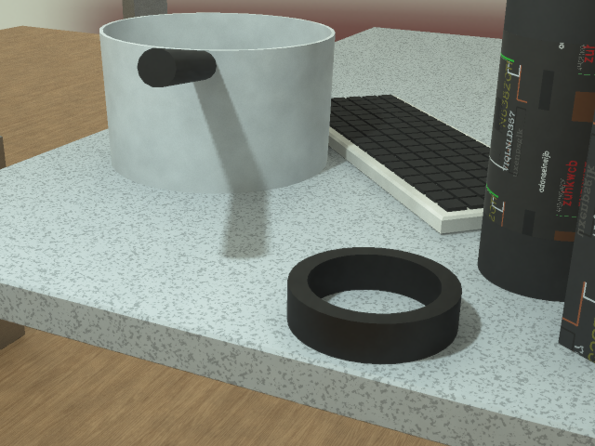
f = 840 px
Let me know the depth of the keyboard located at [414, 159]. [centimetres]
71.3
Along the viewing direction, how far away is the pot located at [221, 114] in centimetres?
64.6
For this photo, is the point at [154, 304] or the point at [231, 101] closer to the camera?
point at [154, 304]
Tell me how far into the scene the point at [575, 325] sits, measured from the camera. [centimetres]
44.6
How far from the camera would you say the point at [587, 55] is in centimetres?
45.1
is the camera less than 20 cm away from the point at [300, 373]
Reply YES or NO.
NO
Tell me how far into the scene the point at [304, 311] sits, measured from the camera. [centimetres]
44.7
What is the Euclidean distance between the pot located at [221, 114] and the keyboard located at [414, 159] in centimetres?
17.4
